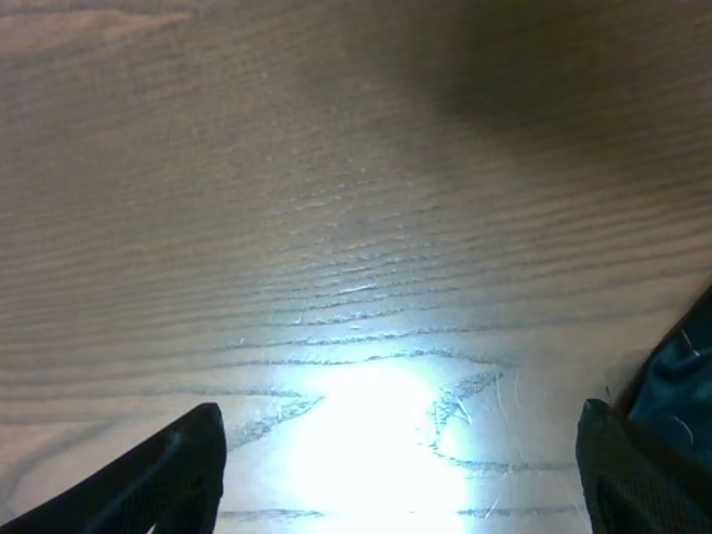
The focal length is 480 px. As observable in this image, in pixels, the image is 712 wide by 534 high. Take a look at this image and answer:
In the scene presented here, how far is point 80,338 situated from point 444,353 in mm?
181

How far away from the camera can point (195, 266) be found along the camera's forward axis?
0.235 meters

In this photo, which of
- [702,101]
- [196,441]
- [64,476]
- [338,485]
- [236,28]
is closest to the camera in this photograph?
[196,441]

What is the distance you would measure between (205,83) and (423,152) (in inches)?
4.08

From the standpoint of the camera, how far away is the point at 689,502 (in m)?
0.057

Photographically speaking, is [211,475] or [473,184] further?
[473,184]

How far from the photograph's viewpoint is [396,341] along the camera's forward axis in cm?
22.1

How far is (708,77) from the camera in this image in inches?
7.13

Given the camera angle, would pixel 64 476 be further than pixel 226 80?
Yes

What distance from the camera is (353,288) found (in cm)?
22.2

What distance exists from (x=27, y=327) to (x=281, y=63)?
0.185 meters

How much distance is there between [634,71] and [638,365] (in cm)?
12.5

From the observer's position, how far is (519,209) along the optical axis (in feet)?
0.665

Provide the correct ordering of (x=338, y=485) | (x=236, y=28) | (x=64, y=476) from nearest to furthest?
(x=236, y=28) → (x=338, y=485) → (x=64, y=476)

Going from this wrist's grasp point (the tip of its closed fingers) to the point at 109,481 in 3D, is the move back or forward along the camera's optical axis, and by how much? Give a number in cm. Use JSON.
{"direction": "back", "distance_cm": 2.8}

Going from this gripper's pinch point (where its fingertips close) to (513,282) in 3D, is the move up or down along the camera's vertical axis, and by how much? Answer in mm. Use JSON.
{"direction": "up", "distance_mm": 27}

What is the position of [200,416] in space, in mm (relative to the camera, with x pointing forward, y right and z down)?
(88, -27, 27)

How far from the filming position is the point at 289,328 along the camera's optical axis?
0.230 meters

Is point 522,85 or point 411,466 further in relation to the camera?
point 411,466

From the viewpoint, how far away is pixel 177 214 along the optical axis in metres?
0.234

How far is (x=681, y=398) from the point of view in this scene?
19.2 centimetres

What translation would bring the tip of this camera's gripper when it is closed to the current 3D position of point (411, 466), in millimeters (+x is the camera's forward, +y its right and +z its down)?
(133, 19, 61)

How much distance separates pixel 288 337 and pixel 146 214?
3.52 inches

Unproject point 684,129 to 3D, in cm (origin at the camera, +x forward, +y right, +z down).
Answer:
(18.5, 13.5, -5.6)

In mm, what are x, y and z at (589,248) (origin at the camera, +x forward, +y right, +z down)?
(199, 101, -8)

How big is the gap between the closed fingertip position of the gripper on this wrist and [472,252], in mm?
129

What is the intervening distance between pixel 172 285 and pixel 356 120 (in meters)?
0.117
